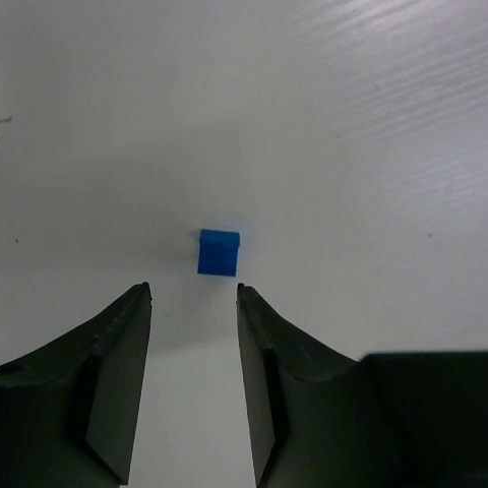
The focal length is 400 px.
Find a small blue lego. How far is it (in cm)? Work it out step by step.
Pixel: (219, 244)
Edge pixels: (216, 275), (220, 231)
Span in pixels = √((220 - 216)² + (275 - 231)²) = 44 px
Actual span ≈ 1.9 cm
Distance = focal length × actual span / span in pixels = 400 × 1.9 / 44 = 17.3 cm
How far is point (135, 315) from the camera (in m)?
0.121
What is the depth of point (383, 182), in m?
0.145
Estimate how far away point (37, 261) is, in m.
0.173
